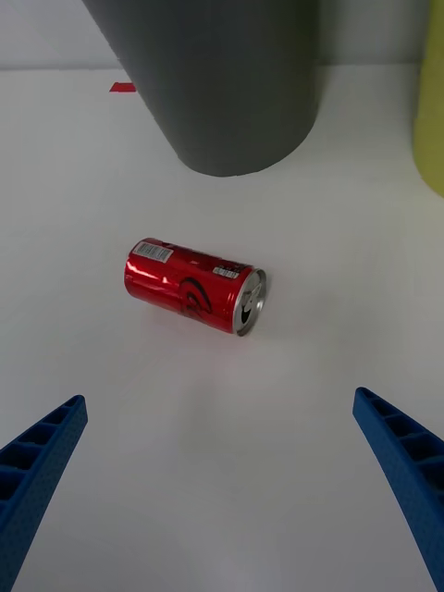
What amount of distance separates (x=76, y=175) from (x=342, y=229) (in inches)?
12.41

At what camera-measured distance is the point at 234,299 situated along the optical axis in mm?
243

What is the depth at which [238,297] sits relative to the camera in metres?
0.243

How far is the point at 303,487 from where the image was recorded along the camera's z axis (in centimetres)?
22.7

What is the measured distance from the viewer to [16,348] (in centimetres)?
33.9

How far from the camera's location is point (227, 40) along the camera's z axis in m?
0.238

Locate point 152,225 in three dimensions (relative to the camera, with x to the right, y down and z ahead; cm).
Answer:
(-6.8, -7.1, 36.1)

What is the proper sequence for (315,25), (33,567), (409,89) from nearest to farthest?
(33,567) → (315,25) → (409,89)

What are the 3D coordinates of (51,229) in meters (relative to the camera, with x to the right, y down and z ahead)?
(-0.187, -0.074, 0.399)

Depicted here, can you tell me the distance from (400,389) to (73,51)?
1.981ft

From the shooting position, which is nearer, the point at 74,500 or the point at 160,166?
the point at 74,500

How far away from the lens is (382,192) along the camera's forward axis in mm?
305

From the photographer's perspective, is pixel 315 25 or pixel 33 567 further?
pixel 315 25

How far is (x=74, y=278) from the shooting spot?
35.7 cm

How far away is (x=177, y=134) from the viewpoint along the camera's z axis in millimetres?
333

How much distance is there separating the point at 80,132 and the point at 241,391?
15.74 inches

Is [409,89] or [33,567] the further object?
[409,89]

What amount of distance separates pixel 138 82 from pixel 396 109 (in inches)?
9.41

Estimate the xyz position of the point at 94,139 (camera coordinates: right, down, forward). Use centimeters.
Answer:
(-15.8, -19.8, 45.2)

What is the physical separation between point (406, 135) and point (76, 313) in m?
0.343

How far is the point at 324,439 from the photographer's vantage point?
0.236 metres

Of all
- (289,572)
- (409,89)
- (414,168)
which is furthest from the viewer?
(409,89)

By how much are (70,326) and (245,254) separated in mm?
173
